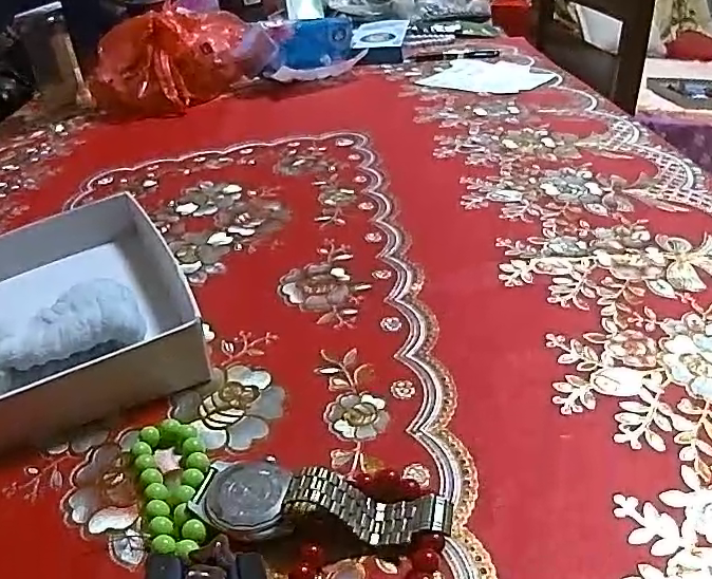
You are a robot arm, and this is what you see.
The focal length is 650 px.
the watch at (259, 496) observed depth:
23 centimetres
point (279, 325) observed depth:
35 centimetres
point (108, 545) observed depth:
22 centimetres
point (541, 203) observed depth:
46 centimetres
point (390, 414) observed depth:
28 centimetres
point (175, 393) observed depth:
30 centimetres
